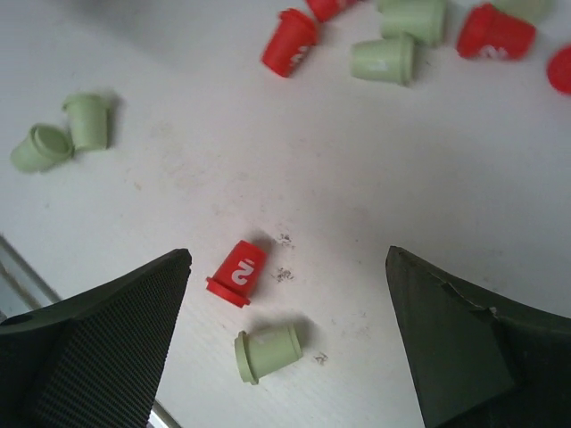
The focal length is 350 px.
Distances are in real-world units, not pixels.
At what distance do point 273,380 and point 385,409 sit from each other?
81mm

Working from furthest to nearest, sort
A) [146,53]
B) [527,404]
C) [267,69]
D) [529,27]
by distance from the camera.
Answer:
[146,53], [267,69], [529,27], [527,404]

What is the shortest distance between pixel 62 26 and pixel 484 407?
44.0 centimetres

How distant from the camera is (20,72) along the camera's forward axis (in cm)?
34.3

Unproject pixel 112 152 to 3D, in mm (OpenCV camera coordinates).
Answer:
(-156, -57, 310)

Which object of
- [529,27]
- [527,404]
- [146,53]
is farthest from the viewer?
[146,53]

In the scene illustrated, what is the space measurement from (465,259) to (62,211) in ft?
1.10

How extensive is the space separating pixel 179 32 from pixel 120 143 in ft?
0.37

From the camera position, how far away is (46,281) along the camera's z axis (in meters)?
0.30

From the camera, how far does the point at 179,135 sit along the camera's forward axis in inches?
11.79

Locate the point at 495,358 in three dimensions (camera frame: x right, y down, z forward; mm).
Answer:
(42, 29, 71)

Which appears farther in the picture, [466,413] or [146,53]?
[146,53]

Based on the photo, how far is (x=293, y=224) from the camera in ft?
0.89

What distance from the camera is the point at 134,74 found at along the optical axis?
12.50 inches

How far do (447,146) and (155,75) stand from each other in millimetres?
254

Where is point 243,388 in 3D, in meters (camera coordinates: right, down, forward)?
(-0.034, 0.129, 0.260)

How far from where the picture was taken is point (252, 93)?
29.2 cm

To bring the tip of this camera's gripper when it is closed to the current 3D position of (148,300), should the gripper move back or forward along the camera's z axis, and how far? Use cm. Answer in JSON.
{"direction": "back", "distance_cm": 3.8}

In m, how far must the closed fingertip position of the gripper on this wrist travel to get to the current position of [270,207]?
0.13

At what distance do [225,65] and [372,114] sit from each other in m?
0.13

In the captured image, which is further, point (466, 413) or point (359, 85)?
point (359, 85)

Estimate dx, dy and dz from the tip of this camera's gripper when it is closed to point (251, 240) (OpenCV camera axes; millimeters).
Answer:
(-23, 1, 125)

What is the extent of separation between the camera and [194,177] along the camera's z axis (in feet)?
0.95

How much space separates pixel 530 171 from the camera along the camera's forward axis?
24.4 centimetres

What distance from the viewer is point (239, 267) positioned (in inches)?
9.62

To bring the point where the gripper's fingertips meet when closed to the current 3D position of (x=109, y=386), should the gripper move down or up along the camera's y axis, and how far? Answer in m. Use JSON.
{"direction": "down", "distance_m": 0.025}
